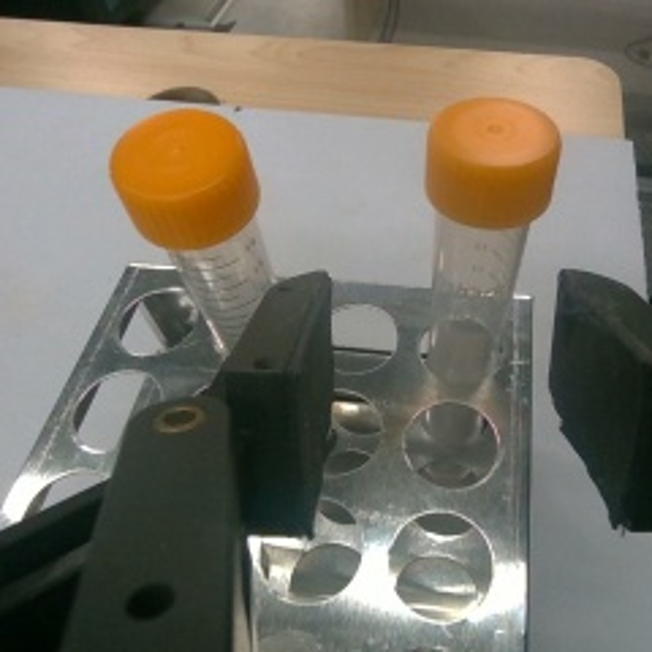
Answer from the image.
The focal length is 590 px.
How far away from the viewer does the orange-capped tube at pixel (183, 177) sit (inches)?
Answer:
About 3.4 inches
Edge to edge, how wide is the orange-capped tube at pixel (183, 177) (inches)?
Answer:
About 0.7 inches
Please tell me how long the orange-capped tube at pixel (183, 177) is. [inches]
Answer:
About 1.3 inches
